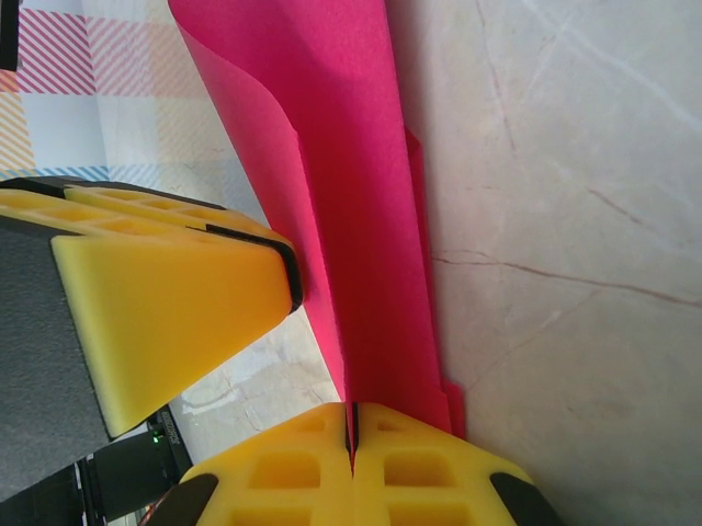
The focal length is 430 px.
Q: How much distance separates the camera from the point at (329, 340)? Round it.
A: 0.10 m
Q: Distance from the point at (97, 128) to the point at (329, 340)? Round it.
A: 0.56 m
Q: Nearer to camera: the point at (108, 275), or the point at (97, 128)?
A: The point at (108, 275)
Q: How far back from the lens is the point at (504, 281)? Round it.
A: 0.06 m
